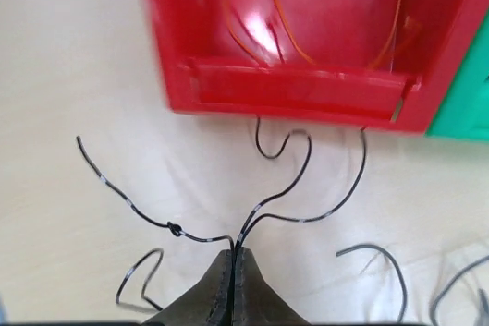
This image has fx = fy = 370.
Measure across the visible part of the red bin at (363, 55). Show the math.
Actual size ≈ 12.2 cm
Edge pixels: (160, 60), (461, 60)
Size in pixels = 461 - 160 = 301 px
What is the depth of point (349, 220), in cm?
20.2
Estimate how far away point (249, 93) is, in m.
0.165
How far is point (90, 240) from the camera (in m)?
0.216
